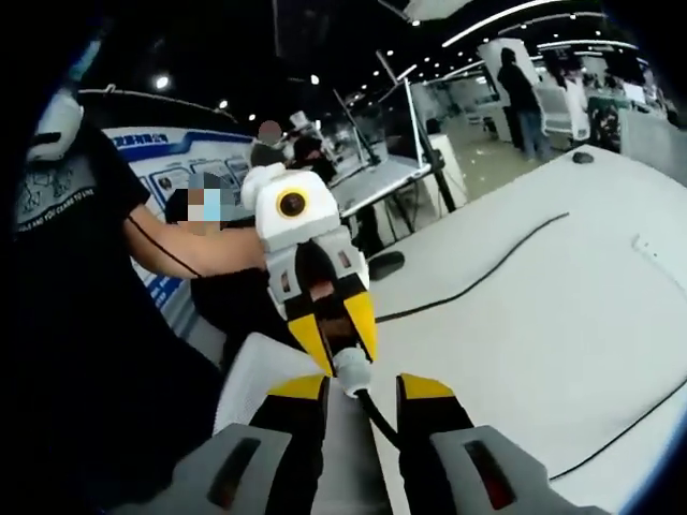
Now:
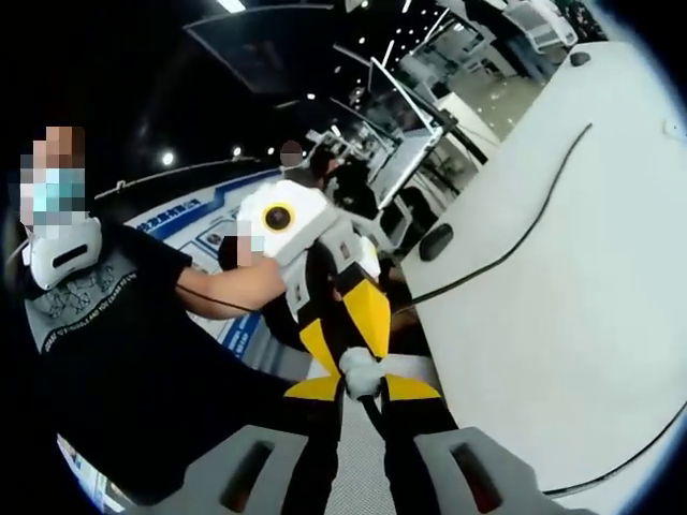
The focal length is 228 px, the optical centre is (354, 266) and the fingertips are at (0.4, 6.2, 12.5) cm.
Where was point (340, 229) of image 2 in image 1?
[340, 237]
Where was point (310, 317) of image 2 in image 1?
[303, 310]
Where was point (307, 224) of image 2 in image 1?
[313, 221]
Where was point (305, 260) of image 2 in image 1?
[295, 253]
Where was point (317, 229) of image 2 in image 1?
[320, 228]
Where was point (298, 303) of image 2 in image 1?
[286, 293]
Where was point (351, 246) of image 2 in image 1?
[351, 257]
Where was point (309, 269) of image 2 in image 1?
[300, 264]
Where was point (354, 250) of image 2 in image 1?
[355, 262]
